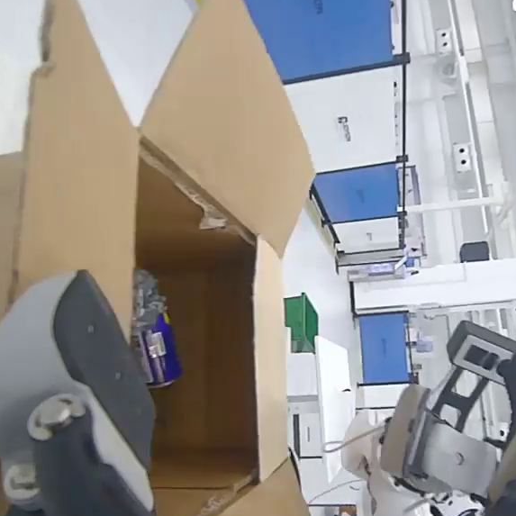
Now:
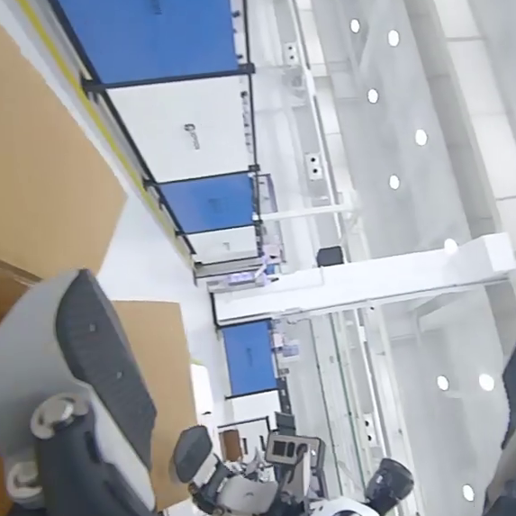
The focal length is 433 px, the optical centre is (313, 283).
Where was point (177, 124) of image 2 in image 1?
[332, 117]
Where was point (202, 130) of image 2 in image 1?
[354, 122]
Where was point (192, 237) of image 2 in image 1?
[337, 226]
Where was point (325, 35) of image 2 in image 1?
[482, 17]
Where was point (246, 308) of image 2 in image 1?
[383, 299]
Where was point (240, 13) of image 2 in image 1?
[397, 3]
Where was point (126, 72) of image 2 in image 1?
[293, 69]
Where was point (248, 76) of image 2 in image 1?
[402, 67]
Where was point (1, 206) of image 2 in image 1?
[241, 174]
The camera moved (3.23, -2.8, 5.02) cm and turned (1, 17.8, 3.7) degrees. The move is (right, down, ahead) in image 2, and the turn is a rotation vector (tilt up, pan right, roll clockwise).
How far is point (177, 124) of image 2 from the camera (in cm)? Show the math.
Same point in image 1: (332, 117)
Lens distortion: small
Without the rotation = (332, 117) rotated by (-1, -17.8, -3.7) degrees = (184, 123)
Parallax in x = 184 − 177 = 7 px, too small to triangulate
Estimated depth ≈ 335.7 cm
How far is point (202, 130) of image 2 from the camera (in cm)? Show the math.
Same point in image 1: (354, 122)
Lens distortion: small
Without the rotation = (354, 122) rotated by (-1, -17.8, -3.7) degrees = (208, 129)
Parallax in x = 208 − 202 = 6 px, too small to triangulate
Estimated depth ≈ 347.0 cm
